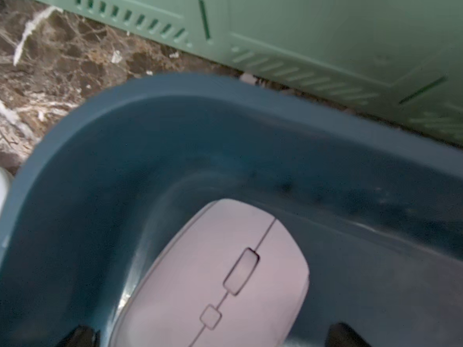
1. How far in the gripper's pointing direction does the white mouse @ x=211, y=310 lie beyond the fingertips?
0.8 centimetres.
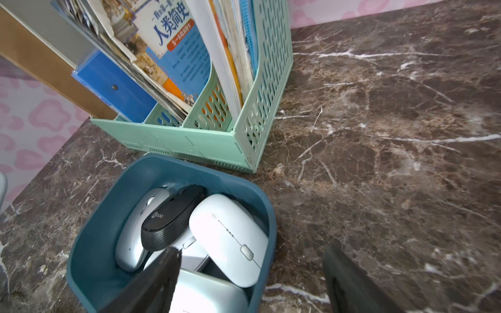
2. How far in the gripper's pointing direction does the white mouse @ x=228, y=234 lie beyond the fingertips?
7.4 centimetres.
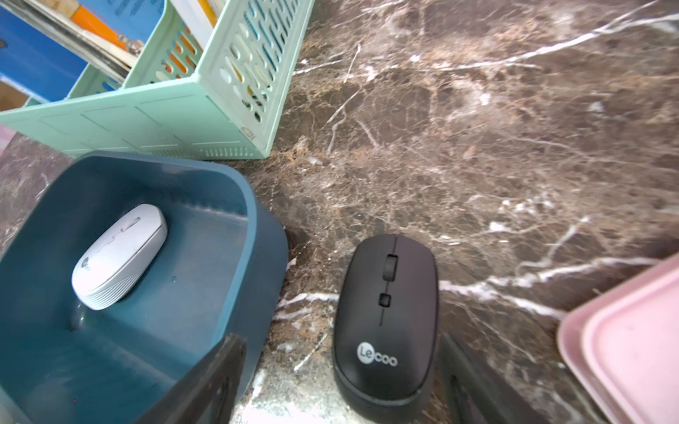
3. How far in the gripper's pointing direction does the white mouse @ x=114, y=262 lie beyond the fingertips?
11.0 centimetres.
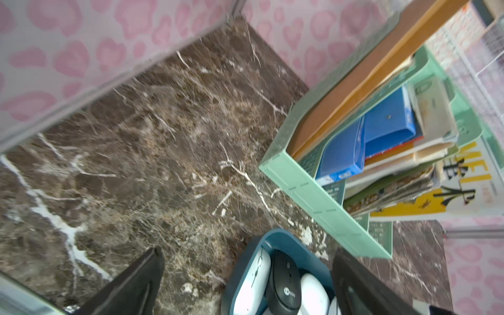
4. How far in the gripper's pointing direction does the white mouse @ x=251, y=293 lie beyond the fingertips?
8.5 centimetres.
